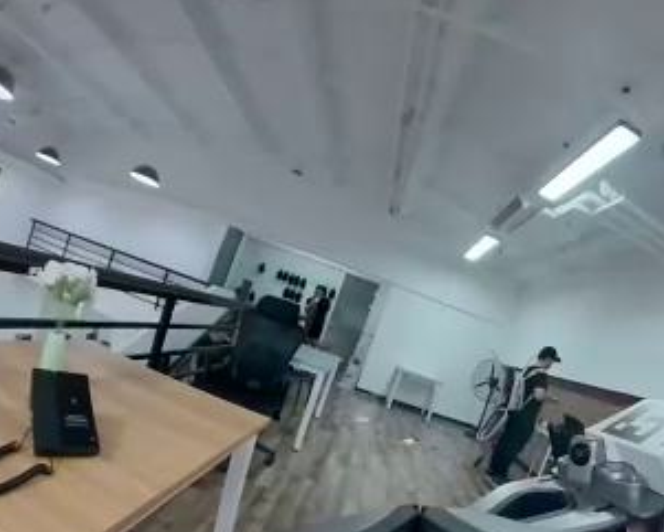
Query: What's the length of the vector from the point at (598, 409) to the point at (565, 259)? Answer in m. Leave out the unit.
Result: 2.394
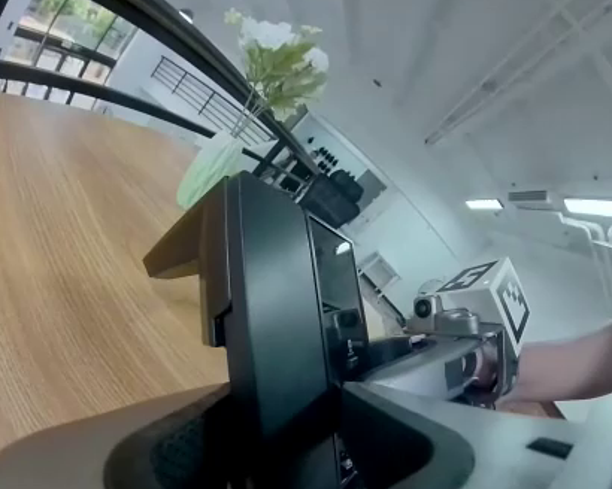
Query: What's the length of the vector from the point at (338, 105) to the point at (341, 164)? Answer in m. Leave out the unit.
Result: 1.459
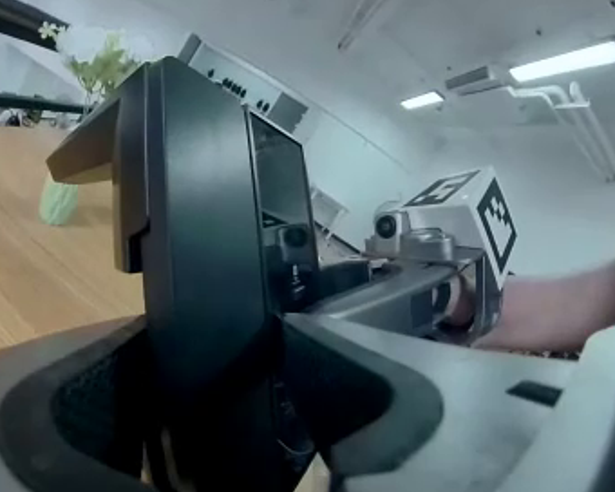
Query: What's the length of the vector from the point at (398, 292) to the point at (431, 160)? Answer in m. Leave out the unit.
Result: 6.171
